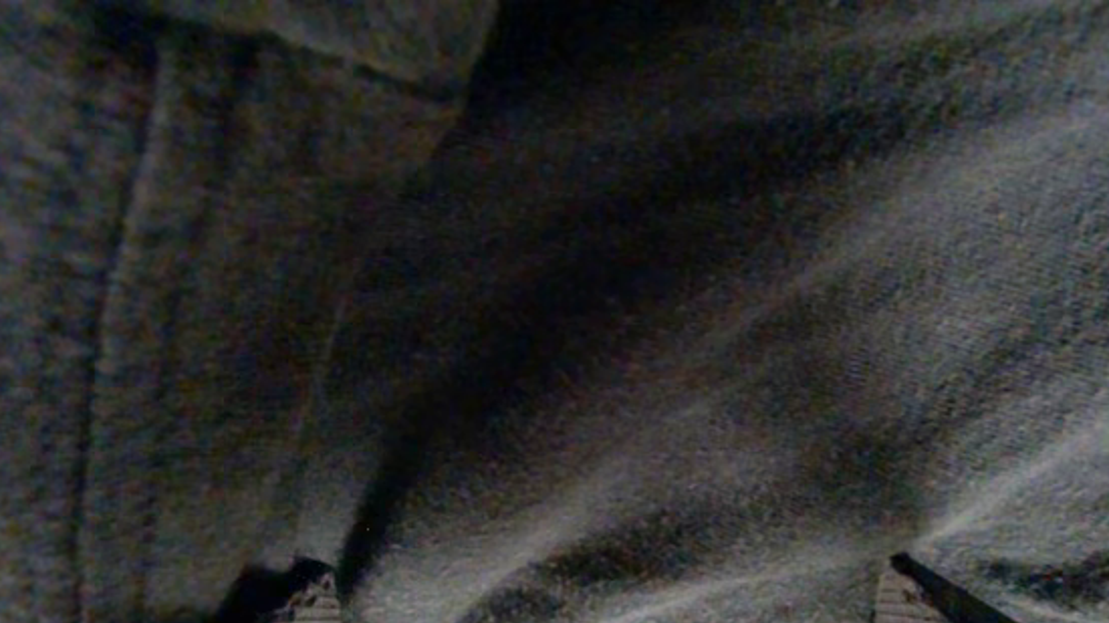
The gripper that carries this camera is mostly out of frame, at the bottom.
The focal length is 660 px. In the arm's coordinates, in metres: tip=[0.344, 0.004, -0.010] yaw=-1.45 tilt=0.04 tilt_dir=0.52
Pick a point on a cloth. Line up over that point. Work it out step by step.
Cloth: at (783, 311)
Spot straight below the gripper: (607, 596)
Gap right in the picture: about 0.020 m
Gap up in the picture: about 0.043 m
Picture right, in the arm's axes = (cos(yaw), sin(yaw)) = (cos(-1.45), sin(-1.45)) = (0.121, -0.993)
Picture up, in the arm's axes = (-sin(yaw), cos(yaw)) = (0.993, 0.121)
Move = gap right * picture right + gap up * picture up = 0.020 * (0.121, -0.993) + 0.043 * (0.993, 0.121) = (0.045, -0.015) m
New position = tip + move = (0.344, 0.004) + (0.045, -0.015) = (0.389, -0.011) m
Distance to move = sqrt(0.045^2 + (-0.015)^2) = 0.047 m
Lined up already (within 0.02 m)? 0.047 >= 0.02, so no
